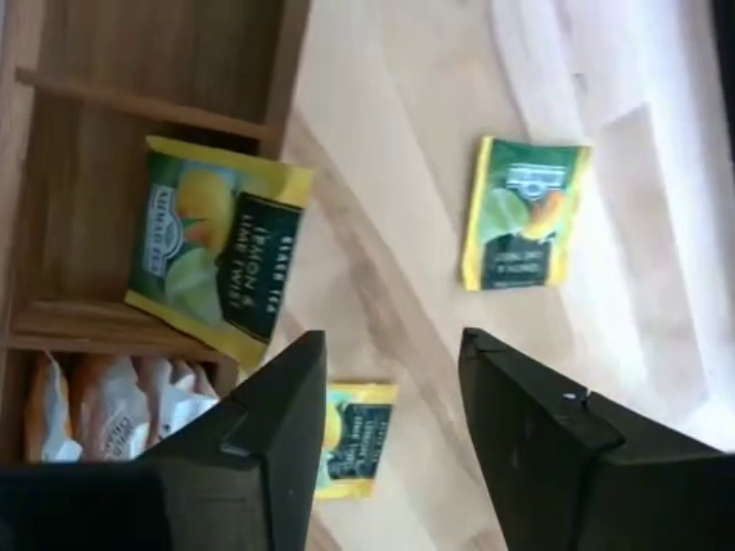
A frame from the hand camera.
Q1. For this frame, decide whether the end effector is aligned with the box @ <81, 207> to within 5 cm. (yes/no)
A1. no

